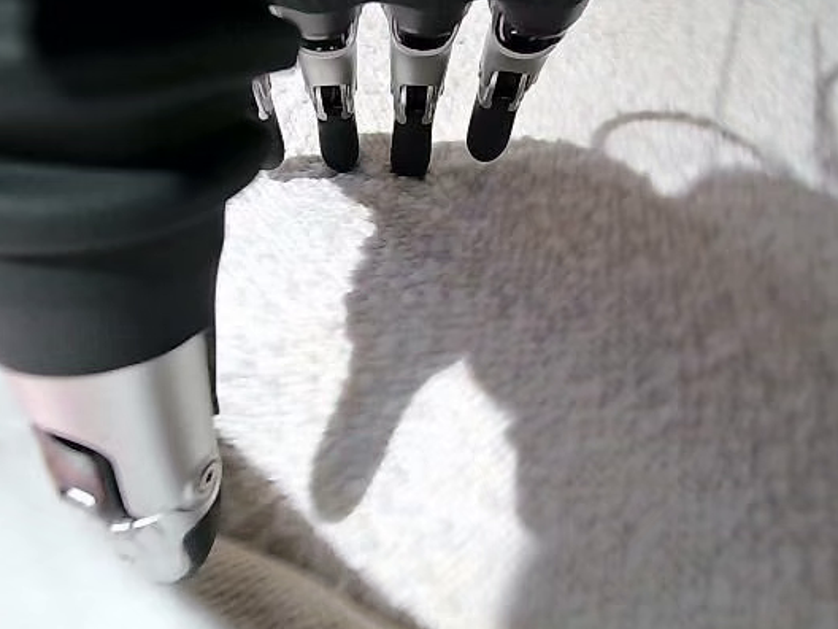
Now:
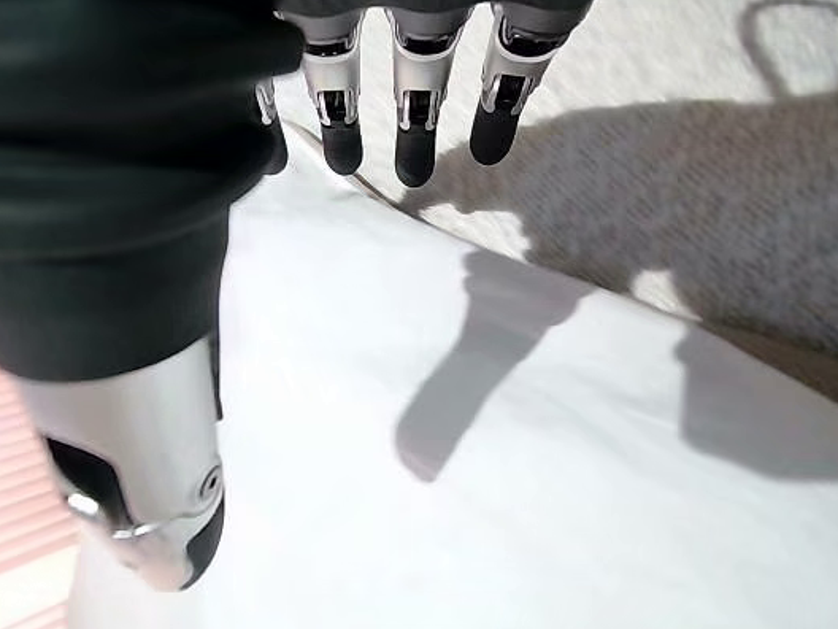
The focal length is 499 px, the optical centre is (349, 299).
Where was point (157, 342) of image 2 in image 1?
on the gripper
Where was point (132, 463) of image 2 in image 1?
on the gripper
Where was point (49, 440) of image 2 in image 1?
on the gripper
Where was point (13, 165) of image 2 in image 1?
on the gripper
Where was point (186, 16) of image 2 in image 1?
on the gripper
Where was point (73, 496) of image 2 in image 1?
on the gripper
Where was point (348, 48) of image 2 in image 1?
on the gripper
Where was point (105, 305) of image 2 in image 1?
on the gripper
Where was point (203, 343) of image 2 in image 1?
on the gripper
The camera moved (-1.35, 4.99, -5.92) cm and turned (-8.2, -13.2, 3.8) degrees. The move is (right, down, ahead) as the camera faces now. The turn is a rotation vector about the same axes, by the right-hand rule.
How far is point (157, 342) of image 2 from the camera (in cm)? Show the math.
Match in image 1: it moves with the camera, so can't triangulate
Depth ≈ 6.4 cm
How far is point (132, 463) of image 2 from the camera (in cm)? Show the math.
Match in image 1: it moves with the camera, so can't triangulate
Depth ≈ 7.1 cm
